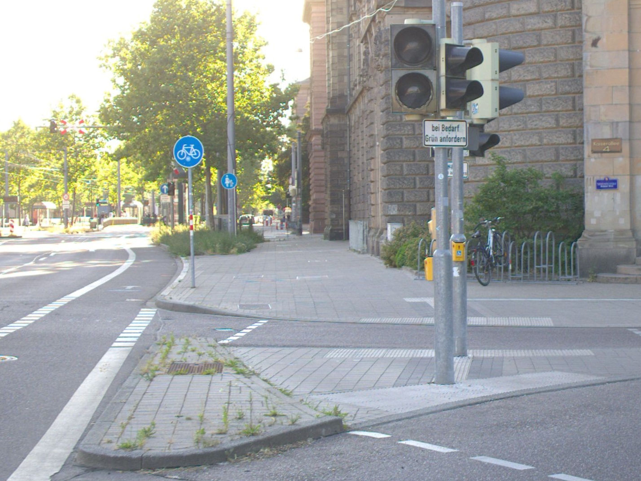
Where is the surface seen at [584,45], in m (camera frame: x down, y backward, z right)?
(-4.01, -31.71, 5.46)

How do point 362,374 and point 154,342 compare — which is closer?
point 362,374

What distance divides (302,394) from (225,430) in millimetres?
2836

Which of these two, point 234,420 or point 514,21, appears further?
point 514,21

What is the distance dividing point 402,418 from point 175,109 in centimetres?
6147

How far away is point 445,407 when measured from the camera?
38.9 ft

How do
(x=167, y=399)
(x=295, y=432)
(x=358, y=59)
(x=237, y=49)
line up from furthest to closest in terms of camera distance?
(x=358, y=59), (x=237, y=49), (x=167, y=399), (x=295, y=432)

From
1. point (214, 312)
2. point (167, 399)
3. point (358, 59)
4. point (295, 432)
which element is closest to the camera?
point (295, 432)

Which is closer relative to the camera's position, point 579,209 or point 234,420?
point 234,420

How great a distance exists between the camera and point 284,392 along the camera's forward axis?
1272 cm

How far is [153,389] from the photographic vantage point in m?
12.5

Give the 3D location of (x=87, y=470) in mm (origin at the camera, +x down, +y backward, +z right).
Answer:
(1326, -8953, -1353)

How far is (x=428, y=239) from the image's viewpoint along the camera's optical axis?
108 ft

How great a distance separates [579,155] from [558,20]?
2836mm

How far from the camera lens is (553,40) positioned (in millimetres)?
32090

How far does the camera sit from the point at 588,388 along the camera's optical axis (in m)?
12.9

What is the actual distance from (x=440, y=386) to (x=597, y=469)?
13.5 ft

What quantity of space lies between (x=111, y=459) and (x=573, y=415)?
3.93 m

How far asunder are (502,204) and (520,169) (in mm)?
791

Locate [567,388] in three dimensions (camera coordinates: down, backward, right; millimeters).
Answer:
(1238, -12923, 2081)

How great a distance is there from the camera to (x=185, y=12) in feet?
232

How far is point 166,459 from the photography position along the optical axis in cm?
900

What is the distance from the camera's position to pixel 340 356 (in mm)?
16050
